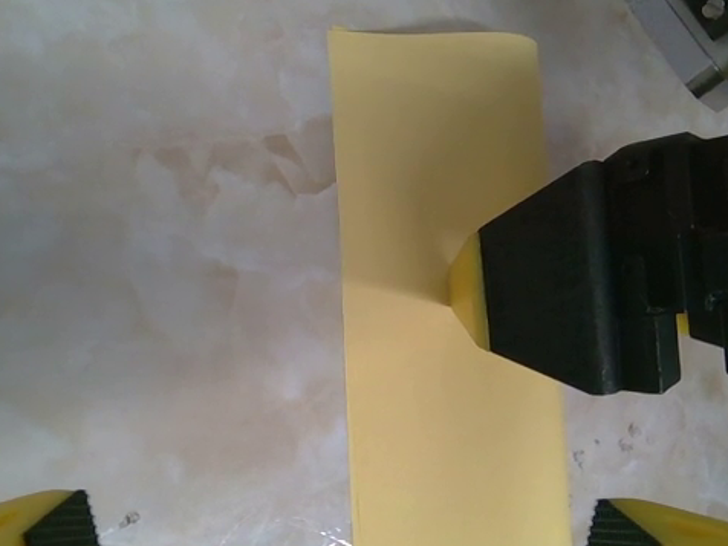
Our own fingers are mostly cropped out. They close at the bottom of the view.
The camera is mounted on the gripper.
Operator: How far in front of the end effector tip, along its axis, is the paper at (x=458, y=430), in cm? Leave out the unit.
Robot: 11.8
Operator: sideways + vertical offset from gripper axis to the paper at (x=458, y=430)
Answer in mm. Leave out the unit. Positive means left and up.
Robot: -45, -73
